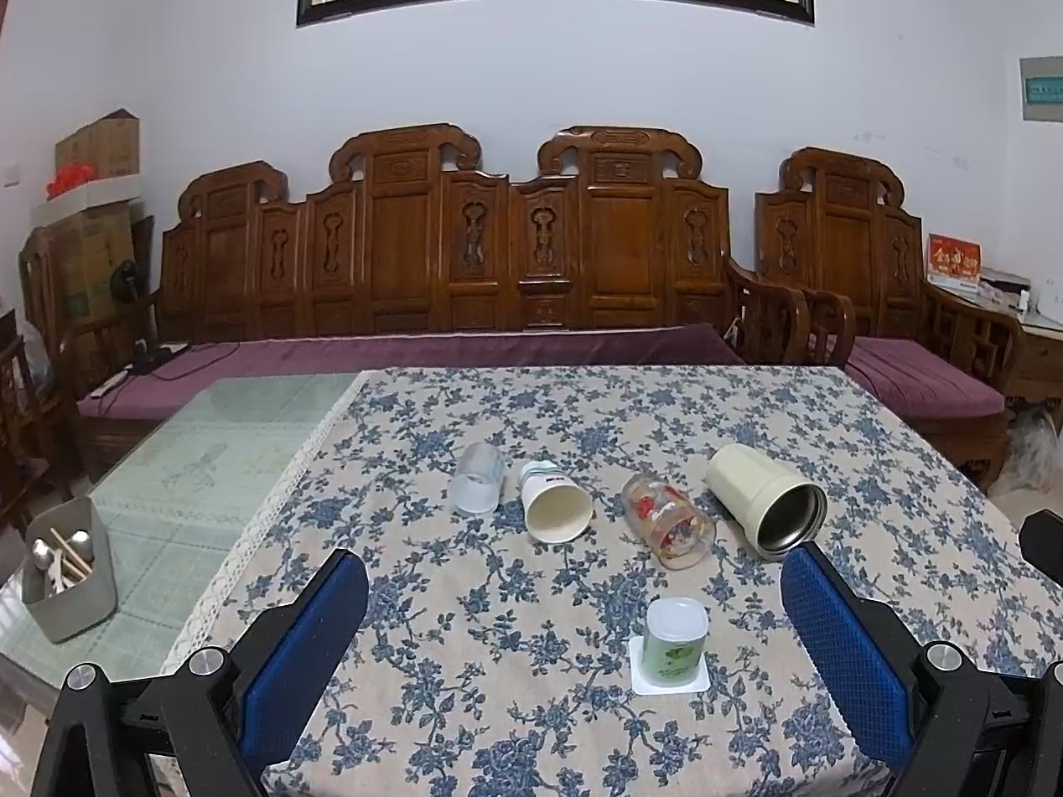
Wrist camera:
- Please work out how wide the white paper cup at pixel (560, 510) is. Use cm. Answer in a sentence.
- The physical width of the white paper cup at pixel (560, 510) comes out to 7.0 centimeters.
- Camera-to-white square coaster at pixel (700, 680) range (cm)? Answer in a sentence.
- Seen from the camera, the white square coaster at pixel (700, 680) lies at a depth of 36.7 centimeters.
